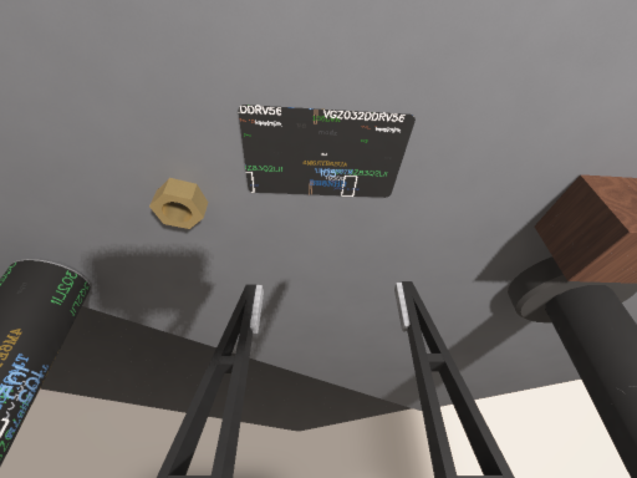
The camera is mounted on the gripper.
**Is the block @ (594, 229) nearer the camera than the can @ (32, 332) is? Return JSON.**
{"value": true}

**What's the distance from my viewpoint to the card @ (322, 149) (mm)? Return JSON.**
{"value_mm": 169}

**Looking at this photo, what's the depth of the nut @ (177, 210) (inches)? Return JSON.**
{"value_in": 7.7}

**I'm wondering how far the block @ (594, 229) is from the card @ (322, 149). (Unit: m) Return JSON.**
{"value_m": 0.156}

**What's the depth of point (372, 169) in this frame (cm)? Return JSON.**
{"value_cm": 18.0}

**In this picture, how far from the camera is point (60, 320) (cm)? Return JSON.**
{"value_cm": 22.5}

